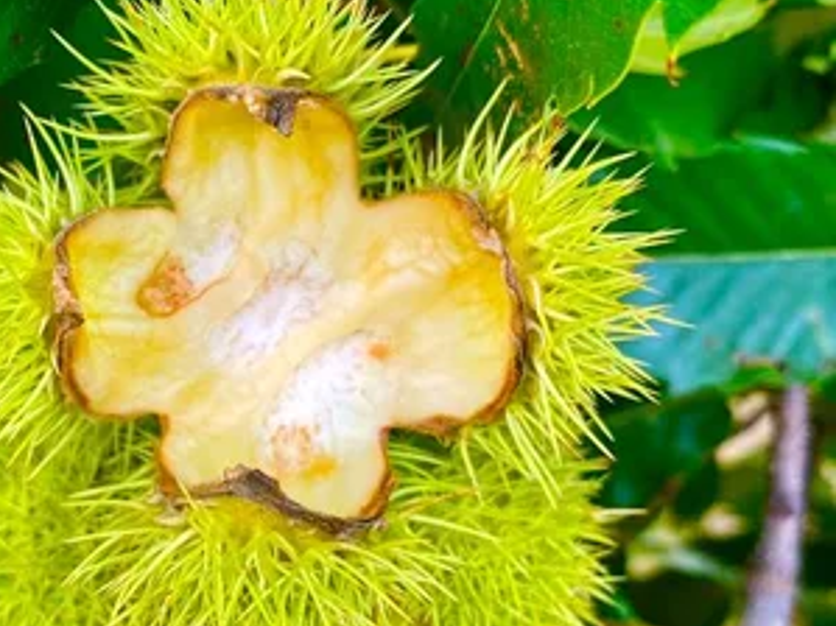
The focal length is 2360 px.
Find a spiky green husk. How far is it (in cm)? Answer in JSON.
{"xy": [230, 565], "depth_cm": 24.1}
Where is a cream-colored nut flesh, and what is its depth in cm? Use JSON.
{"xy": [286, 306], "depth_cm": 25.2}
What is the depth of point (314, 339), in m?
0.25
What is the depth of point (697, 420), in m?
0.33
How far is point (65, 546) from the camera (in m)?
0.26
